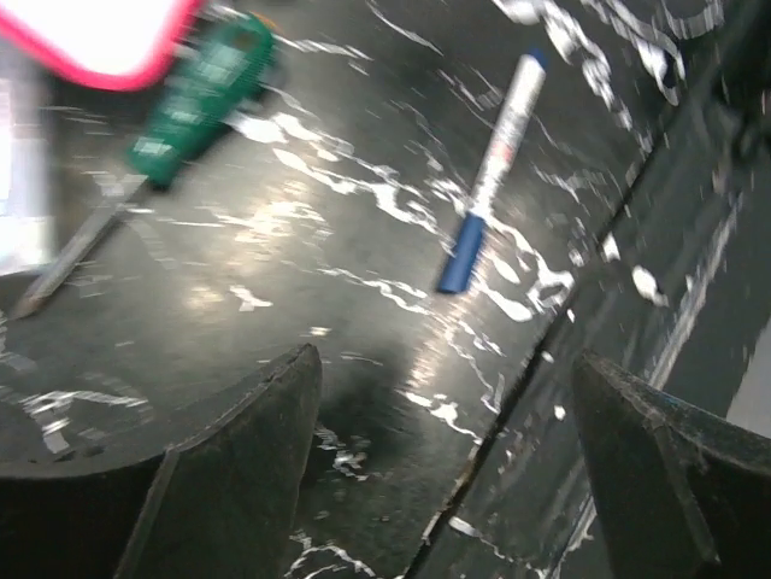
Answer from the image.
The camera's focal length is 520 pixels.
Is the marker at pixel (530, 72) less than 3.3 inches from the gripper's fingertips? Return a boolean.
False
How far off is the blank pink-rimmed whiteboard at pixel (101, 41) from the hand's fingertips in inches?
7.0 inches.
